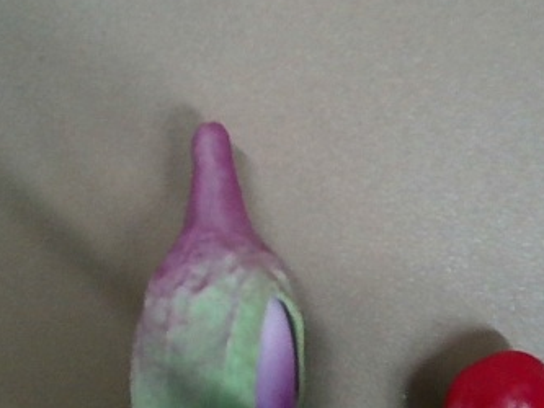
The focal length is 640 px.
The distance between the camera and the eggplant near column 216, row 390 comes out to 12 cm.
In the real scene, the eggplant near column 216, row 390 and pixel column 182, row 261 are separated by 3 cm, point to point.
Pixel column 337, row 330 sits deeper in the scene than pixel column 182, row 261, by 3 cm.
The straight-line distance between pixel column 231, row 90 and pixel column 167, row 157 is 2 cm.
